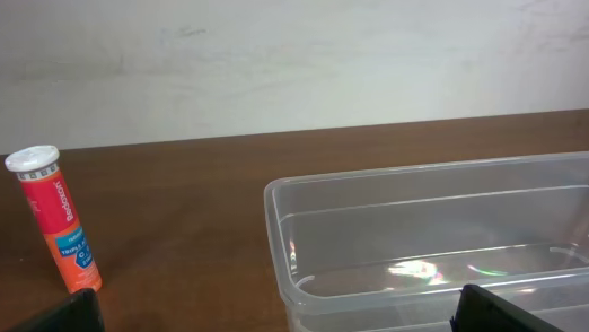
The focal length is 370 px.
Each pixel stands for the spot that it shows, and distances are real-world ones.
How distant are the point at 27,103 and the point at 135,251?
0.366 metres

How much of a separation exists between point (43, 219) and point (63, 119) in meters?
0.372

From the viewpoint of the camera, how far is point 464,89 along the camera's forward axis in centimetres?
66.4

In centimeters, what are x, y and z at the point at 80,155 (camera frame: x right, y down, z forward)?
(-34.4, -1.7, 57.6)

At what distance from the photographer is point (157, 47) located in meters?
0.554

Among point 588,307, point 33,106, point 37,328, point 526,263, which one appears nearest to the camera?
point 37,328

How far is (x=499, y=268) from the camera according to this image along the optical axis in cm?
34.2

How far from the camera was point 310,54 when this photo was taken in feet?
1.952

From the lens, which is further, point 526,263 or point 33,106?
point 33,106

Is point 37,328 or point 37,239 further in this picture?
point 37,239

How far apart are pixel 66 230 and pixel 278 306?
0.183 meters

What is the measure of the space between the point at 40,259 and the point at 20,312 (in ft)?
0.233

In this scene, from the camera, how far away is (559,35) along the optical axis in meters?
0.646

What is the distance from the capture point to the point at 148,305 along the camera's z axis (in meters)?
0.309

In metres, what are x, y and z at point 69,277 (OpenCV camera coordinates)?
(-0.195, 0.096, 0.305)

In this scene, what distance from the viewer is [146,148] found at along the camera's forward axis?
593mm

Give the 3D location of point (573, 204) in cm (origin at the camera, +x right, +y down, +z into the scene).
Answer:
(26.7, 3.7, 35.4)

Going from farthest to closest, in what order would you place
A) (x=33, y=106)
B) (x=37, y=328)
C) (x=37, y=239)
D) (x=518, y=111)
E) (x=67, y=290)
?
(x=518, y=111)
(x=33, y=106)
(x=37, y=239)
(x=67, y=290)
(x=37, y=328)

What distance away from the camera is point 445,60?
635 mm

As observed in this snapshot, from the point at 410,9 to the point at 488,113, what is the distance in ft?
0.838

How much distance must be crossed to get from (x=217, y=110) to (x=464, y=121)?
0.439m

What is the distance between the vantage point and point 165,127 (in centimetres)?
61.0
